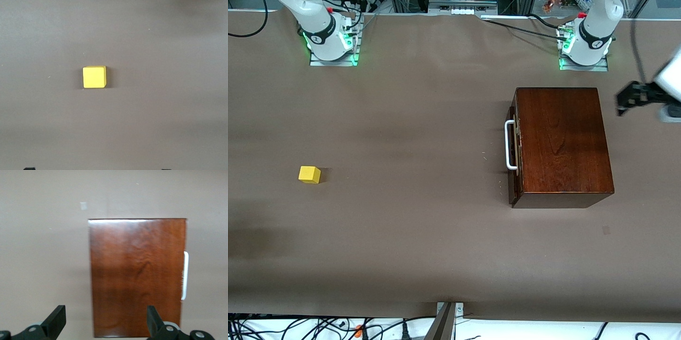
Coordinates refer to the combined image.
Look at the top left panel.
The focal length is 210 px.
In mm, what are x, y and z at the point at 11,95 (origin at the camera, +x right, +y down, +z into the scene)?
(-282, 30, 580)

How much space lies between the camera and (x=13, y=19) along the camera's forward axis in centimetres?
54.5

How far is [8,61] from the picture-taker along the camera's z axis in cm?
56.4

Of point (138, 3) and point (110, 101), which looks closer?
point (138, 3)

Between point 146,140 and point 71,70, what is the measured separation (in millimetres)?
277

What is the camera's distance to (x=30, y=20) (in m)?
0.543

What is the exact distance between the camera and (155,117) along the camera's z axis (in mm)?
562

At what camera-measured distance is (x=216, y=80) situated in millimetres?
535

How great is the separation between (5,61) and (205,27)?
51.5 cm

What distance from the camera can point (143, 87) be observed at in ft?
1.810

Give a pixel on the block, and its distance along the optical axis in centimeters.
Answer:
(94,77), 50.7 centimeters

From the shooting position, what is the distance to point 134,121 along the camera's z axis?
22.36 inches

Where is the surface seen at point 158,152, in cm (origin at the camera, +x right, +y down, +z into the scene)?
(12.2, 18.9, 57.9)

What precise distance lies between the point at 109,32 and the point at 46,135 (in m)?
0.333

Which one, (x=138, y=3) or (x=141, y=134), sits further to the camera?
(x=141, y=134)

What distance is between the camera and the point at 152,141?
0.574 m

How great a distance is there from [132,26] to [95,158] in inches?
14.77

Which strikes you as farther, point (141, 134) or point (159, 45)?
point (141, 134)
